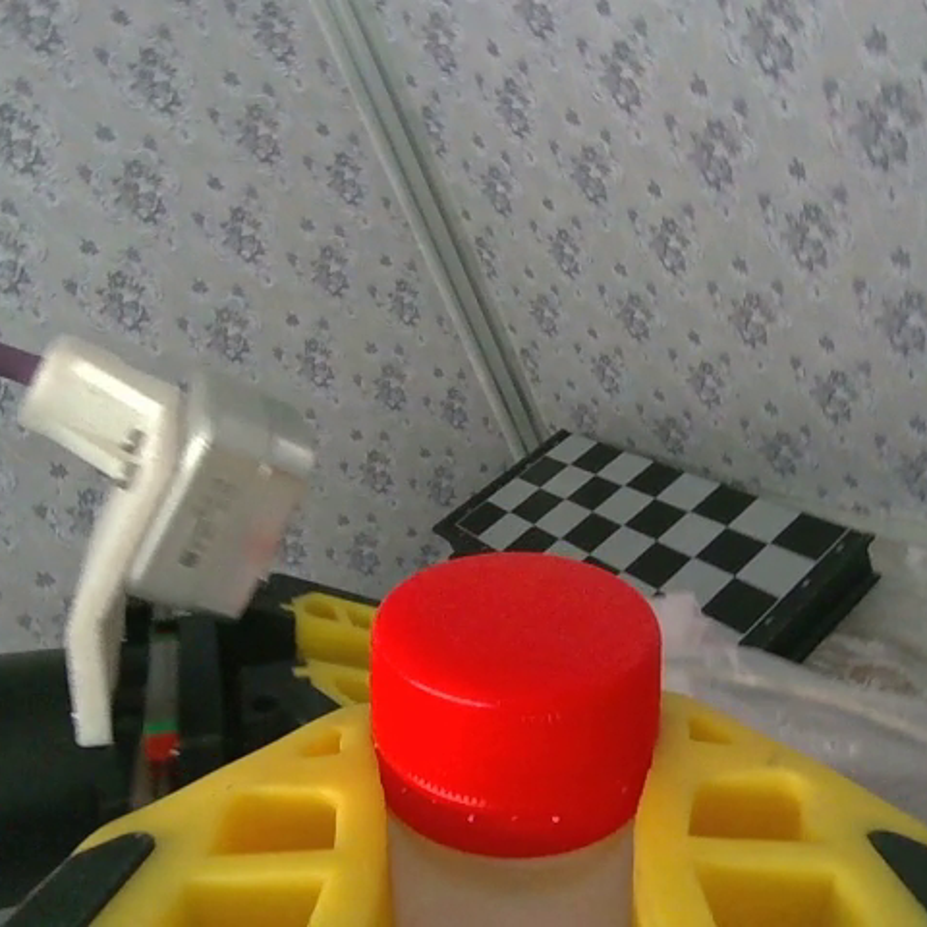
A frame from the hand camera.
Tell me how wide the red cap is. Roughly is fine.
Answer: about 0.03 m
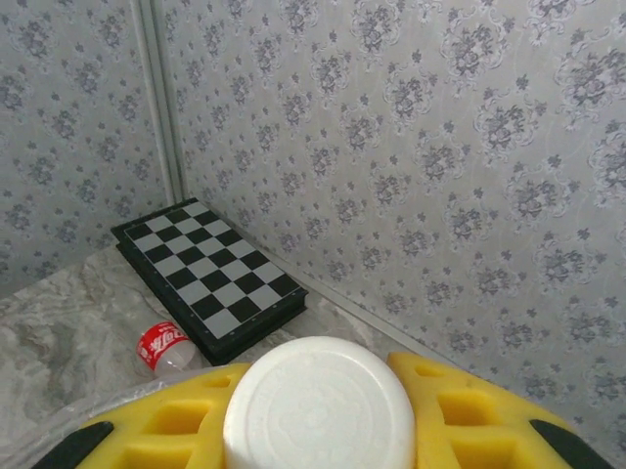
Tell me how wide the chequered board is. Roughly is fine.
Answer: about 0.19 m
